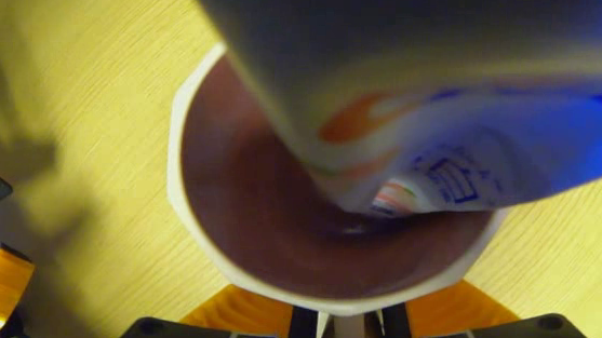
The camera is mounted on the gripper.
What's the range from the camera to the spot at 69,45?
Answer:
I'd estimate 22.0 cm.
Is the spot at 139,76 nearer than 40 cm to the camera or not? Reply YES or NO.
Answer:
YES
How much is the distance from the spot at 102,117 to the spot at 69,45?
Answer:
~8.8 cm
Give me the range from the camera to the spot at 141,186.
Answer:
19.7 cm from the camera.
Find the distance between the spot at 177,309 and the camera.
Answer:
19.0 cm.
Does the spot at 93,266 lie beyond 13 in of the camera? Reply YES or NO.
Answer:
NO
